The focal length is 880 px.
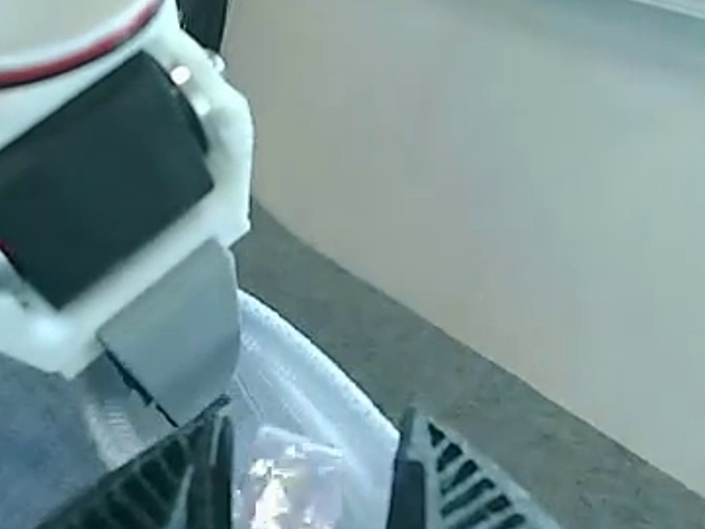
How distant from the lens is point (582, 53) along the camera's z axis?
54.5 cm

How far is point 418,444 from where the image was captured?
12.1 cm

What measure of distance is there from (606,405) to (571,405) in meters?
0.024

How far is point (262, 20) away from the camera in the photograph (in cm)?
76.2

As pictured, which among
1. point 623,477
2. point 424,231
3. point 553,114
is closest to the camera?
point 623,477

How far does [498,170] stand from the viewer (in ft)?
1.958

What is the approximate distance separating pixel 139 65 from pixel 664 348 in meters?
0.436

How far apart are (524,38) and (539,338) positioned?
0.637ft

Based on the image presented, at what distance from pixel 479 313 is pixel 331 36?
25.6 centimetres

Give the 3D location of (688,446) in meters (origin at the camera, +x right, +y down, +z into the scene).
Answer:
(0.191, 0.104, 0.515)

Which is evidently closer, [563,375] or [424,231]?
[563,375]

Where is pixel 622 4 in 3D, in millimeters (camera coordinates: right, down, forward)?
(155, -150, 522)

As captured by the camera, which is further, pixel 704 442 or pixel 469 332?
pixel 469 332

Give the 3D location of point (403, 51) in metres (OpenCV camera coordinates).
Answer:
(0.037, -0.156, 0.650)

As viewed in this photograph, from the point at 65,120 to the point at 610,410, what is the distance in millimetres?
463

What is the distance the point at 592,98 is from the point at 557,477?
0.743ft

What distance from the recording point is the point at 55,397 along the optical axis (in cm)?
43.2

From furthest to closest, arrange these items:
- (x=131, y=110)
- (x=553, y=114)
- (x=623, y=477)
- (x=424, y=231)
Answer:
(x=424, y=231), (x=553, y=114), (x=623, y=477), (x=131, y=110)

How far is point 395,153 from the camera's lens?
2.172ft

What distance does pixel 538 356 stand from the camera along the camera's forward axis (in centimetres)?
58.2

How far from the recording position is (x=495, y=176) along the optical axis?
0.600 meters

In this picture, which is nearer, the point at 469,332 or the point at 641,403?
the point at 641,403

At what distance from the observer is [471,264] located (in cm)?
61.8
